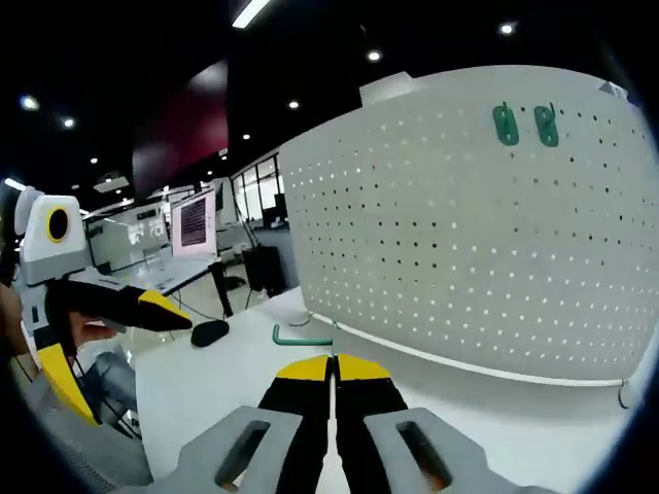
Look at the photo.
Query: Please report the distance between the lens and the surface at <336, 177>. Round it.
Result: 32 cm
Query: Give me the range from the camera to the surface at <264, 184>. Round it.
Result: 541 cm
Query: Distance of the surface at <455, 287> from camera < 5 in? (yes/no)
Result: No
